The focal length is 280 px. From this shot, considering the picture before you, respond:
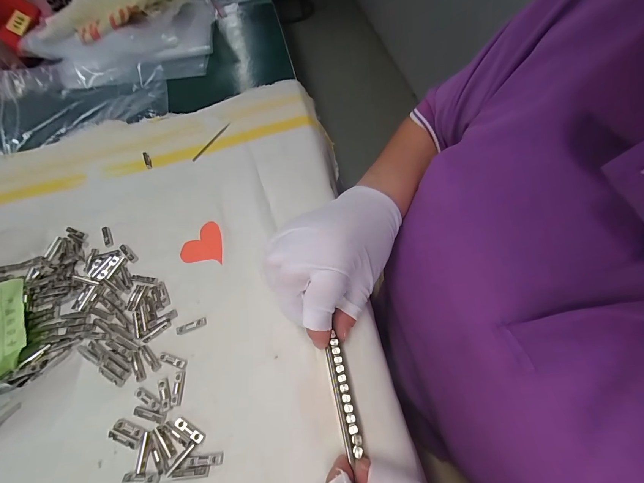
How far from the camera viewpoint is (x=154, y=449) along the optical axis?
0.195 meters

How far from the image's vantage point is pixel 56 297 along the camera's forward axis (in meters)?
0.253

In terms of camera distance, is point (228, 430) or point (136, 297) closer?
point (228, 430)

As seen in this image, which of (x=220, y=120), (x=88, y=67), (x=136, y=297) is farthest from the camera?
(x=88, y=67)

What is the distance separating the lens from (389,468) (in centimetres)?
16.9

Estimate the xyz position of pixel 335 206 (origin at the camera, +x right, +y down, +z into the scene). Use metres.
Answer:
(0.012, -0.030, 0.245)

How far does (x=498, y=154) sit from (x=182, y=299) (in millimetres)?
274

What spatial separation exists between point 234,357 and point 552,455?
0.679ft

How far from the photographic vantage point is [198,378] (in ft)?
0.718

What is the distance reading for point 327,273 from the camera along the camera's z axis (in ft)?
0.613

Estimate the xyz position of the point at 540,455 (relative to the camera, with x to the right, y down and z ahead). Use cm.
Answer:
(12.1, 11.9, 15.7)

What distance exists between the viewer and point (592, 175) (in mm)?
155

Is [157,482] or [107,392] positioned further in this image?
[107,392]

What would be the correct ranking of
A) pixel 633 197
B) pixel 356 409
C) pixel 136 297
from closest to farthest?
1. pixel 633 197
2. pixel 356 409
3. pixel 136 297

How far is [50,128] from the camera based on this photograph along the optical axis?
36.1 centimetres

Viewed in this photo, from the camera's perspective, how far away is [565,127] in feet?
0.542

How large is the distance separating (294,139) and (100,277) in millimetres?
240

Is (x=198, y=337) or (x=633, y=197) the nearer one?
(x=633, y=197)

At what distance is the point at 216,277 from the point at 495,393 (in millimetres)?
226

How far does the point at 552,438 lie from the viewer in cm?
15.2

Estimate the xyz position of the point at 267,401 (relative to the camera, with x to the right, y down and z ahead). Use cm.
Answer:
(-4.0, 11.9, 21.0)

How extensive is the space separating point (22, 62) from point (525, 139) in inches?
25.90
